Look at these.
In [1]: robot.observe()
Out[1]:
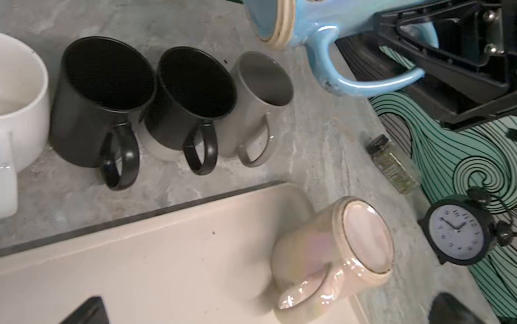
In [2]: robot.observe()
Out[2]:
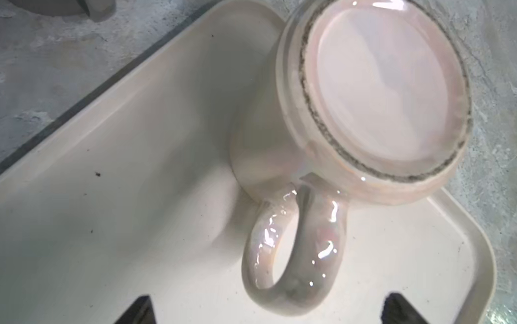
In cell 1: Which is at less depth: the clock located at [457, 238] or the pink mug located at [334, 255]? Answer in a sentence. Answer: That would be the pink mug.
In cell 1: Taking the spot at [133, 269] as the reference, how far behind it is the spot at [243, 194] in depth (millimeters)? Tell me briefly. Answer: by 94 mm
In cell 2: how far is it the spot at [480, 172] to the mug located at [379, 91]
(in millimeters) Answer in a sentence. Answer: It comes to 206 mm.
